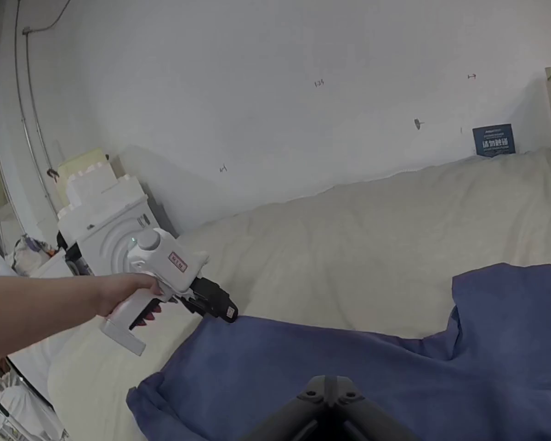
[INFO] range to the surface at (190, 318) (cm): 54.8
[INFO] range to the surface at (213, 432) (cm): 25.6
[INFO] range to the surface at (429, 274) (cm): 34.1
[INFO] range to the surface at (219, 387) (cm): 32.6
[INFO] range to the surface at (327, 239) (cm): 61.5
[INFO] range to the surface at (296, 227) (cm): 79.6
